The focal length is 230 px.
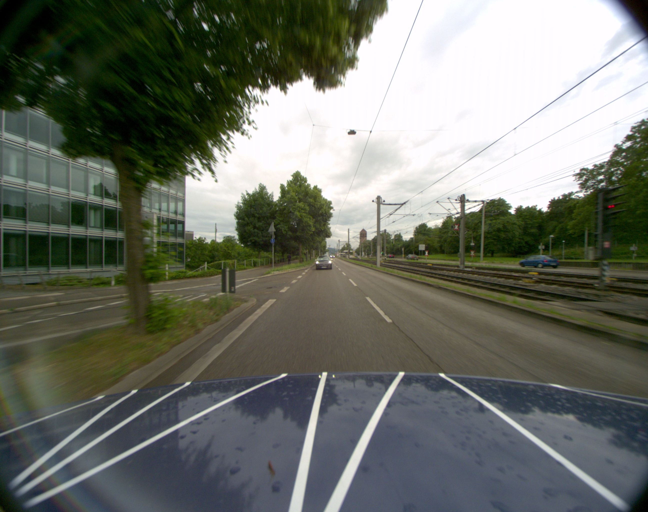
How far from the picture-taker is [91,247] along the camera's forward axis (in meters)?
24.8

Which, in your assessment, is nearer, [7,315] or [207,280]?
[7,315]

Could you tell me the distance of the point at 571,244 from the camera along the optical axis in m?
49.6

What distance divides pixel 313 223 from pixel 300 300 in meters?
25.8

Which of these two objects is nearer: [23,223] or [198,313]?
[198,313]

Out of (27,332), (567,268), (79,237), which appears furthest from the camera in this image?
(567,268)

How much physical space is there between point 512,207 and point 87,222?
265 ft

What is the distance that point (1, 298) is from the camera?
9180 mm

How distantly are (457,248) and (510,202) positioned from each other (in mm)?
22108

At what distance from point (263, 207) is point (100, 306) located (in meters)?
26.2

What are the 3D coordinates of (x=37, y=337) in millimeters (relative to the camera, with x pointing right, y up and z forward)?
(-6365, -1740, 5026)

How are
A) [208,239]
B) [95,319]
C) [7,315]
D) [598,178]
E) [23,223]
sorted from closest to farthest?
[95,319] → [7,315] → [23,223] → [598,178] → [208,239]

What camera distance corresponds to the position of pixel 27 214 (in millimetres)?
19624

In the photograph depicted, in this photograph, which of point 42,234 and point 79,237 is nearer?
point 42,234

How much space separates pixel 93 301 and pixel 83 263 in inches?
860

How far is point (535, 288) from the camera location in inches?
425

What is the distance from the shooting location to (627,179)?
973 inches

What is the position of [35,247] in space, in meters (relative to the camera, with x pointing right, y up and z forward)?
(-25.71, 0.97, 20.20)

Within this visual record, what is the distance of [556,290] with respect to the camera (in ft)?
32.5

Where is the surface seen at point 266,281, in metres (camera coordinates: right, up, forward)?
(-3.88, -1.49, 15.01)

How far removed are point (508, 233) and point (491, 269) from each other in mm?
42671

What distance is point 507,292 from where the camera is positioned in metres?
10.4

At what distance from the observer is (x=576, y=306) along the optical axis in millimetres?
7655
